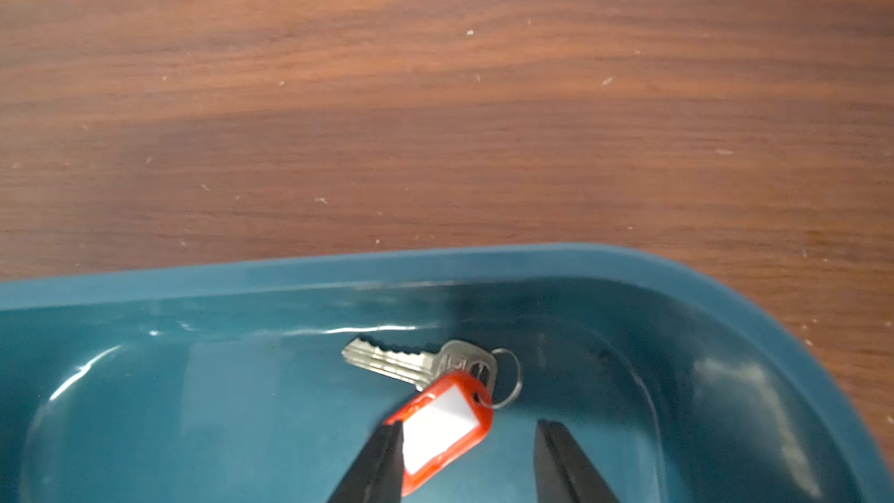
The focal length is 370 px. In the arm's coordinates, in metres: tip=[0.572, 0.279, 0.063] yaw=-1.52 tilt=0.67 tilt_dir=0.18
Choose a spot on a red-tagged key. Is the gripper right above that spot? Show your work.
Red-tagged key: at (445, 418)
Going straight down, the gripper lands at: (461, 421)
Offset right in the picture ≈ -0.005 m
Offset up in the picture ≈ 0.001 m
Picture right, in the arm's axes = (cos(yaw), sin(yaw)) = (cos(-1.52), sin(-1.52)) = (0.051, -0.999)
Picture up, in the arm's axes = (-sin(yaw), cos(yaw)) = (0.999, 0.051)
Move = offset right × picture right + offset up × picture up = -0.005 × (0.051, -0.999) + 0.001 × (0.999, 0.051) = (0.001, 0.005) m
New position = tip + move = (0.572, 0.279) + (0.001, 0.005) = (0.573, 0.284) m
Distance to move = √(0.001² + 0.005²) = 0.005 m
Lined up (within 0.02 m)? 0.005 < 0.02, so yes
